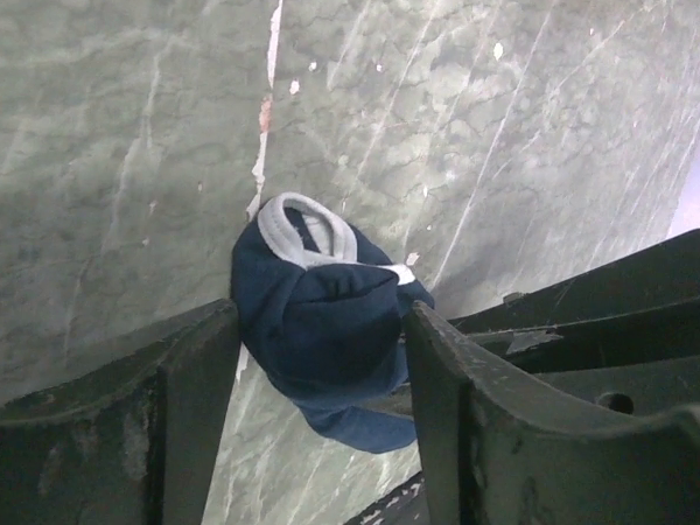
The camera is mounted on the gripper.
How much do the fingers need to go left or right to get in line with the cloth at pixel <326, 296>? Right by 0.3cm.
What's the depth of the cloth at pixel <326, 296> in this frame? 15.0cm.
